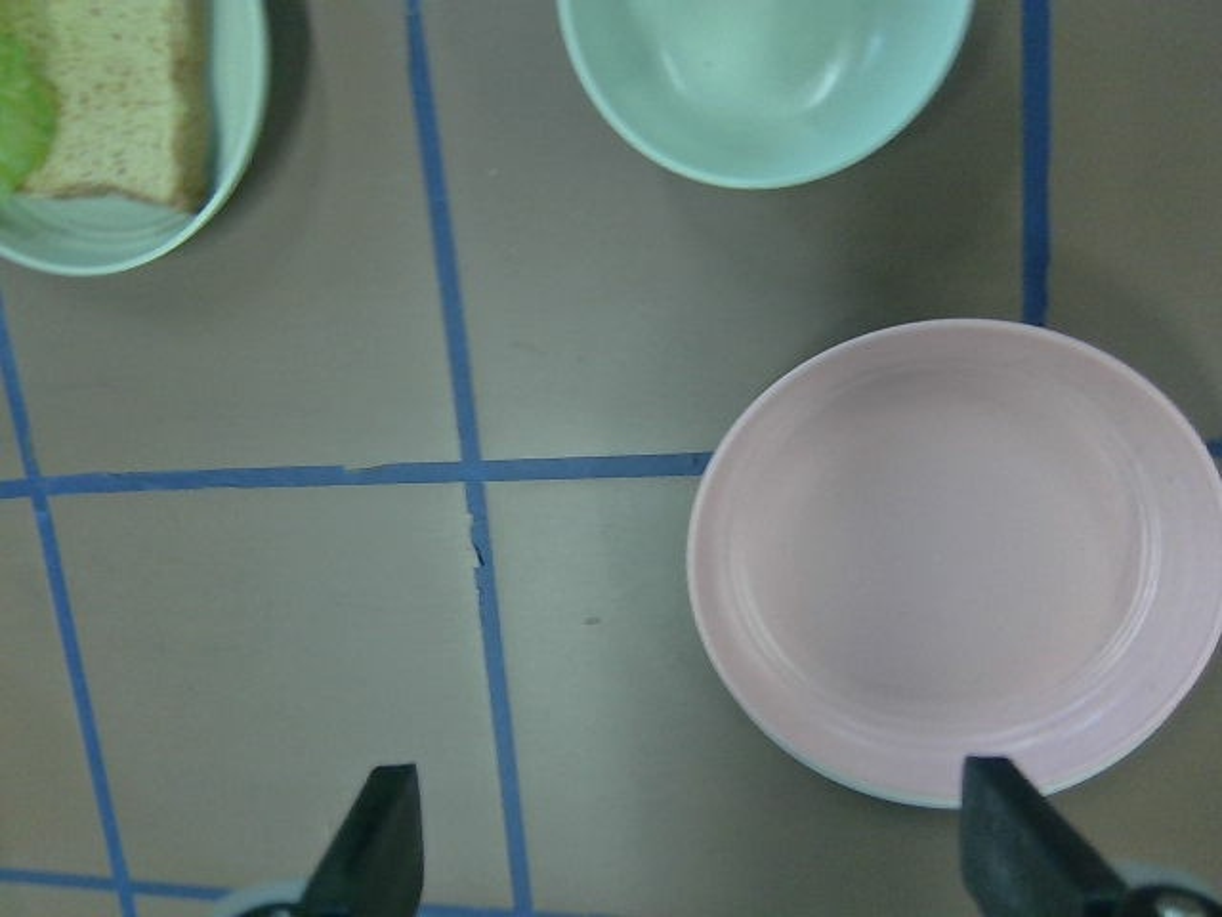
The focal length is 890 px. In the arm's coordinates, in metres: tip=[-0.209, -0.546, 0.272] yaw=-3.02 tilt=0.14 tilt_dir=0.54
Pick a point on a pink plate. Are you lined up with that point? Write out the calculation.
Pink plate: pixel (957, 533)
Going straight down, the gripper lands at: (714, 513)
Offset right in the image ≈ 0.100 m
Offset up in the image ≈ -0.011 m
Image right, in the arm's axes = (cos(yaw), sin(yaw)) = (cos(-3.02), sin(-3.02)) = (-0.993, -0.121)
Image up, in the arm's axes = (-sin(yaw), cos(yaw)) = (0.121, -0.993)
Move = offset right × image right + offset up × image up = 0.100 × (-0.993, -0.121) + (-0.011) × (0.121, -0.993) = (-0.101, -0.001) m
Target = tip + move = (-0.209, -0.546) + (-0.101, -0.001) = (-0.310, -0.547) m
Distance to move = √((-0.101)² + (-0.001)²) = 0.101 m
Lined up (within 0.02 m)? 0.101 ≥ 0.02, so no
